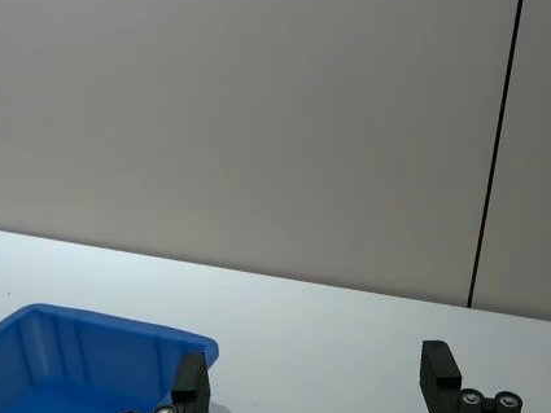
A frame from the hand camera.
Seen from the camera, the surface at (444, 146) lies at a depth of 51.3 cm.
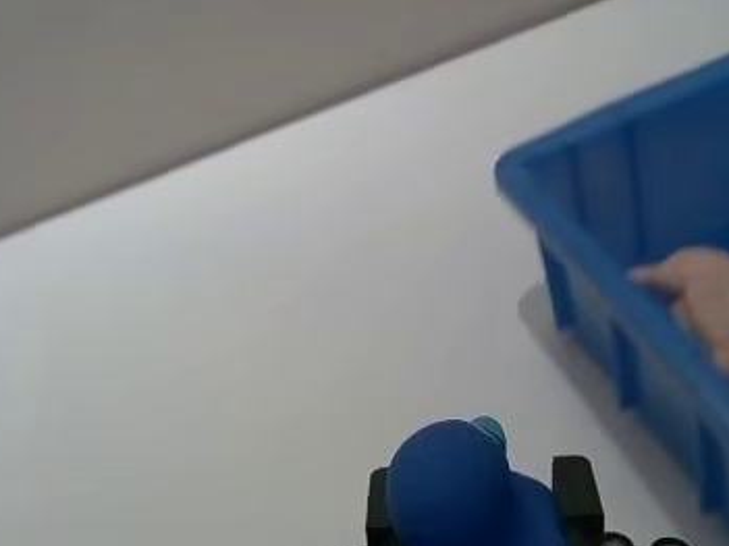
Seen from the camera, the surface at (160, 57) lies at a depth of 46.4 cm.
